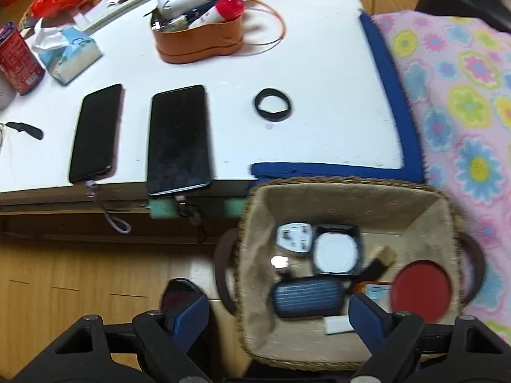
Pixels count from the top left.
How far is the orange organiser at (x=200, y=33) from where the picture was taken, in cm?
33.4 cm

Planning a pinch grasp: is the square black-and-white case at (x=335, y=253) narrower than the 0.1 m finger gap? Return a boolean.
true

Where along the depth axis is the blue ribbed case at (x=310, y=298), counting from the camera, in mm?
323 mm

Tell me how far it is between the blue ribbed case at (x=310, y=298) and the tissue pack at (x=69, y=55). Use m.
0.541 m

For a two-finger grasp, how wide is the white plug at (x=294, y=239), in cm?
4.2 cm

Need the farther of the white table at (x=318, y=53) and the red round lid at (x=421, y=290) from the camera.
the white table

